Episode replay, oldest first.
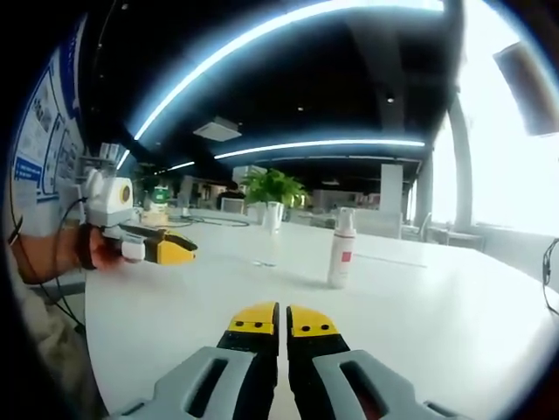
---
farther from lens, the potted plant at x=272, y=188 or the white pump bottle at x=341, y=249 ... potted plant
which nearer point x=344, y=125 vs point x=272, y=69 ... point x=272, y=69
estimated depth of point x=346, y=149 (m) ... 3.99
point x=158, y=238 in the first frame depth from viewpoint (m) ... 0.20
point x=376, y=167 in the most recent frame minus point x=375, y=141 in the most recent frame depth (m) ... 1.31
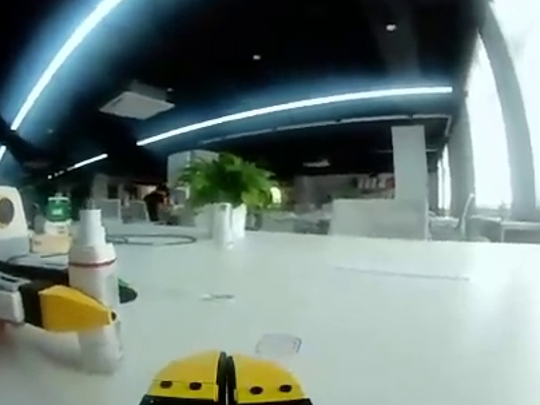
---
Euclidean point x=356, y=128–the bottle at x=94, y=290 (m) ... 5.44
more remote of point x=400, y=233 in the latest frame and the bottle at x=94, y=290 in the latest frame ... point x=400, y=233 in the latest frame
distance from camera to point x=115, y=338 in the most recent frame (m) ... 0.15
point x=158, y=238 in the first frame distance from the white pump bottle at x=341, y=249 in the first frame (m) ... 0.25
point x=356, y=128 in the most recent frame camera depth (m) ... 5.09
